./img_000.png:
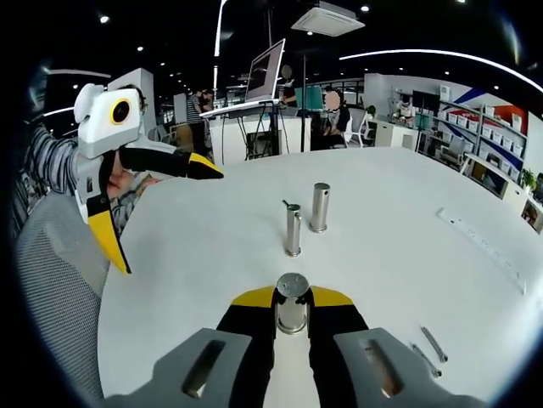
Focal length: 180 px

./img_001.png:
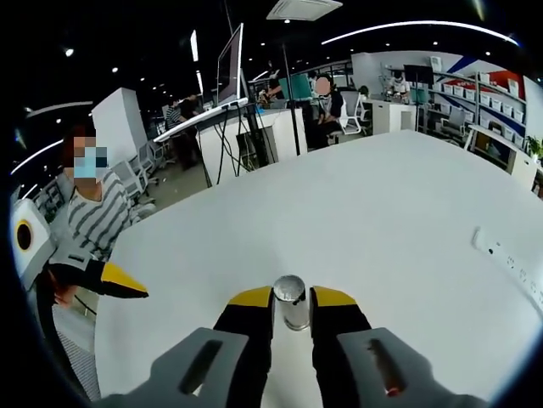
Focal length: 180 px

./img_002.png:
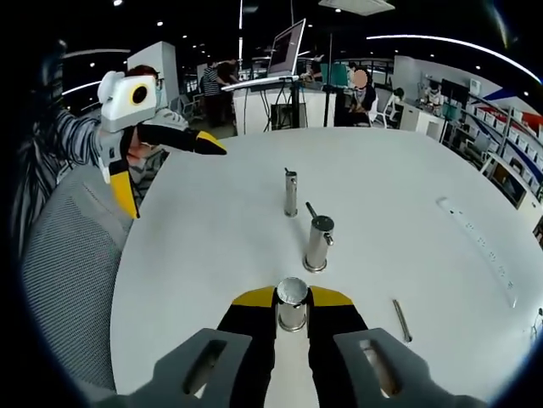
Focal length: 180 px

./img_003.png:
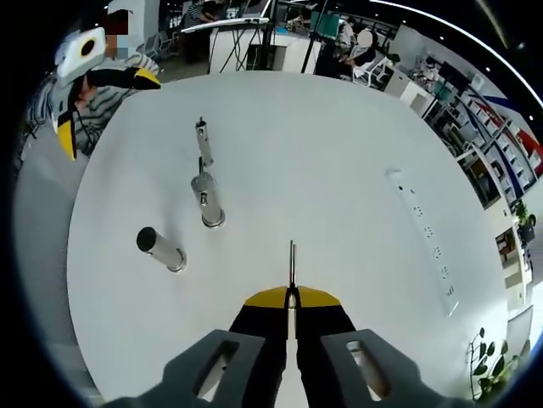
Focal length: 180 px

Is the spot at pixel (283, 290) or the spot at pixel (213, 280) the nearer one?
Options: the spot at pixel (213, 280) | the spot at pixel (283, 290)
the spot at pixel (283, 290)

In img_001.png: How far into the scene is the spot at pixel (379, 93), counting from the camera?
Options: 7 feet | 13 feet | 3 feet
13 feet

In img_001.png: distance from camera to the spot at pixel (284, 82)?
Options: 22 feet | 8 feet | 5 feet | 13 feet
5 feet

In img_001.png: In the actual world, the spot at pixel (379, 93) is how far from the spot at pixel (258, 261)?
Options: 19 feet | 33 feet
19 feet

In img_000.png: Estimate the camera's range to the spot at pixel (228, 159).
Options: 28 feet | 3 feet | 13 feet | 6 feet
6 feet

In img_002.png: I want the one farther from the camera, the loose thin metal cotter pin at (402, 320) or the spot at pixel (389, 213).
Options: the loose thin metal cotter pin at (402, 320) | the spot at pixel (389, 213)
the spot at pixel (389, 213)

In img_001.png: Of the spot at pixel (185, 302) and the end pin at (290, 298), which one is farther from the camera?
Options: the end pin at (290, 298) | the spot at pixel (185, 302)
the spot at pixel (185, 302)

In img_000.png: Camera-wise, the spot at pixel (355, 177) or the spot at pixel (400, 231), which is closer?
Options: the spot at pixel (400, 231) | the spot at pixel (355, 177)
the spot at pixel (400, 231)

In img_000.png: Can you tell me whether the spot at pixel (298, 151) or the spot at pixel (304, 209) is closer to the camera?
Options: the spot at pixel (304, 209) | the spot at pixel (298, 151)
the spot at pixel (304, 209)

